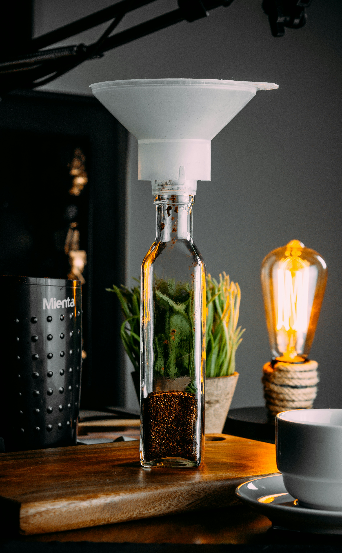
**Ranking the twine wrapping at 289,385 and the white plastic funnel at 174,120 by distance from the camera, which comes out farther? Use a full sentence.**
Looking at the twine wrapping at 289,385 and the white plastic funnel at 174,120, the one further back is the twine wrapping.

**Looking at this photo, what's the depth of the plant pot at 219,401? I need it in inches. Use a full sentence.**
The range from the camera to the plant pot at 219,401 is 34.1 in.

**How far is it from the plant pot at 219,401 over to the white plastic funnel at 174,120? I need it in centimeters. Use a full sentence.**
The distance separating the plant pot at 219,401 and the white plastic funnel at 174,120 is roughly 33.4 cm.

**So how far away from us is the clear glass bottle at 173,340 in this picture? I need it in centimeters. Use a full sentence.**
Looking through the camera, the clear glass bottle at 173,340 is about 62.8 cm away.

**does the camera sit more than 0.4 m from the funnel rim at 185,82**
yes

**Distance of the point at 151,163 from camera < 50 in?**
yes

